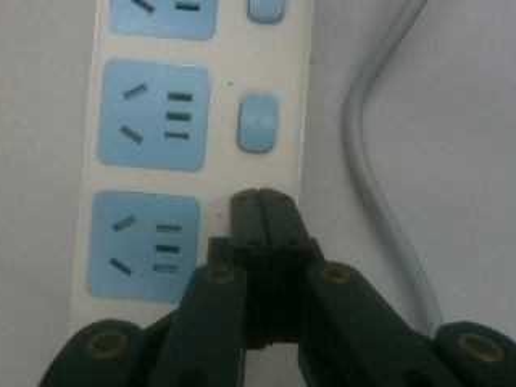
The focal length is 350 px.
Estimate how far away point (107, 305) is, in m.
0.112
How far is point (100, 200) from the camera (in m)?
0.112
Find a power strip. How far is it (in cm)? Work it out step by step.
Pixel: (200, 76)
Edges: (84, 158), (299, 173)
Size in pixels = √((299 - 84)² + (173 - 158)²) = 216 px
Real size ≈ 6.9 cm
Distance from the camera = focal length · real size / size in pixels = 350 · 6.9 / 216 = 11.2 cm
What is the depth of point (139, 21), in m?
0.112
